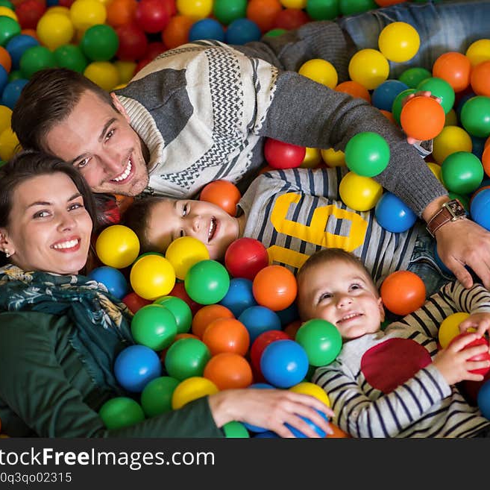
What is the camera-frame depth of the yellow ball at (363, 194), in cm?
207.0
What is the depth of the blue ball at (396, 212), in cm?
201.4
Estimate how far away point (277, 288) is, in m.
1.851
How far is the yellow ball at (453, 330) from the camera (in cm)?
171.9
